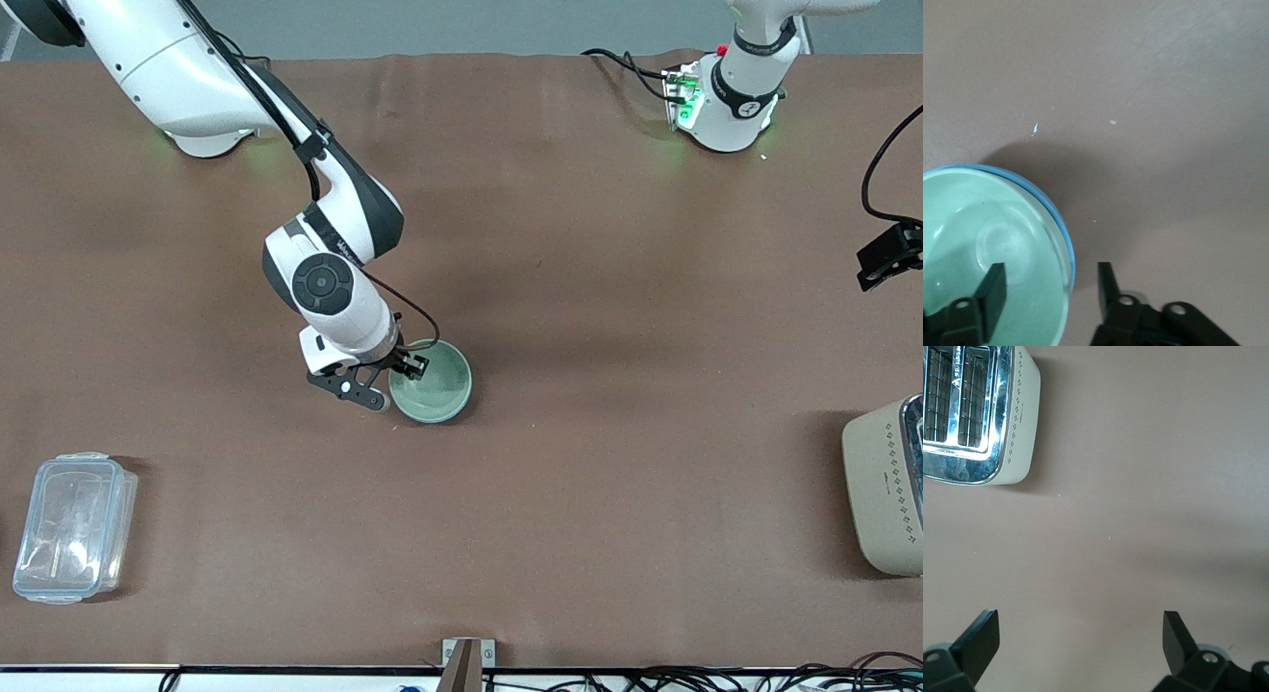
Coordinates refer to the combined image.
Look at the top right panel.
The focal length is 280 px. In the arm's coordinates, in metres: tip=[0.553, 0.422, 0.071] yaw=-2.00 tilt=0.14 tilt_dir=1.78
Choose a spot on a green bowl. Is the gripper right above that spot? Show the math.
Green bowl: pixel (959, 238)
Going straight down, the gripper lands at: (1059, 247)
Offset right in the picture ~ -0.075 m
Offset up in the picture ~ 0.003 m
Picture right, in the arm's axes = (cos(yaw), sin(yaw)) = (cos(-2.00), sin(-2.00)) = (-0.416, -0.909)
Picture up, in the arm's axes = (-sin(yaw), cos(yaw)) = (0.909, -0.416)
Move = offset right * picture right + offset up * picture up = -0.075 * (-0.416, -0.909) + 0.003 * (0.909, -0.416) = (0.034, 0.067) m
New position = tip + move = (0.553, 0.422) + (0.034, 0.067) = (0.587, 0.489) m
Length of the move = sqrt(0.034**2 + 0.067**2) = 0.075 m
Lined up (within 0.02 m)? 0.075 >= 0.02, so no
